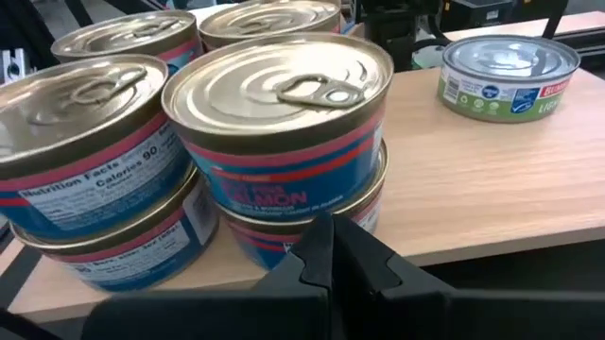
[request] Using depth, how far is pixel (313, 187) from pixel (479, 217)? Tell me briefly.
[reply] Close to 0.101m.
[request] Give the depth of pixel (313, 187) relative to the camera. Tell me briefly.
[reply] Approximately 0.105m.
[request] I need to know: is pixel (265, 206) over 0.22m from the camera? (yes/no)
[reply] No.
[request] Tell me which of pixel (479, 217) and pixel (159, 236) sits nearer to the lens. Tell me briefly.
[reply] Going with pixel (159, 236).
